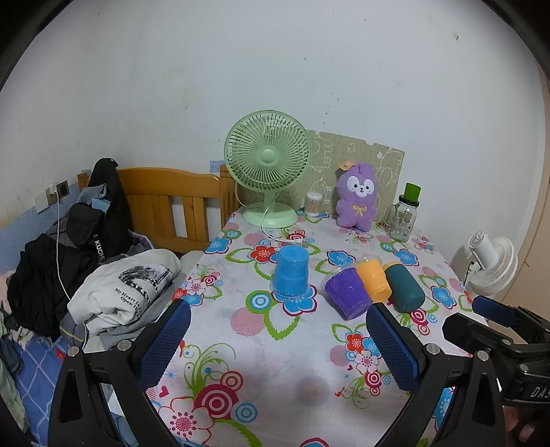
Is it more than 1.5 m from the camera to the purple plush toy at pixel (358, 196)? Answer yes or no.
no
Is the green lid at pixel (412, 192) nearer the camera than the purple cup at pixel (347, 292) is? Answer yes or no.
no
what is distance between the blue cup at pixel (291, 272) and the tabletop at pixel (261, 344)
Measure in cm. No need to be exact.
13 cm
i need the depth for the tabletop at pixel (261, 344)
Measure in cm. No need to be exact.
29 cm
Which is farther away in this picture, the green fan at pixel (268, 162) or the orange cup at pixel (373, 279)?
the green fan
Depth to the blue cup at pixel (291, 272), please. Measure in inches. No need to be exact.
14 in
